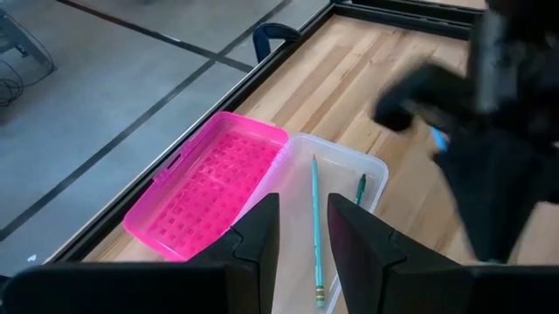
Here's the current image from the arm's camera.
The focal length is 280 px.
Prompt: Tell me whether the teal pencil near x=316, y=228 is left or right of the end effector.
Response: right

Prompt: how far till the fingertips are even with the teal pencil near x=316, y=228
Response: 19.4 centimetres

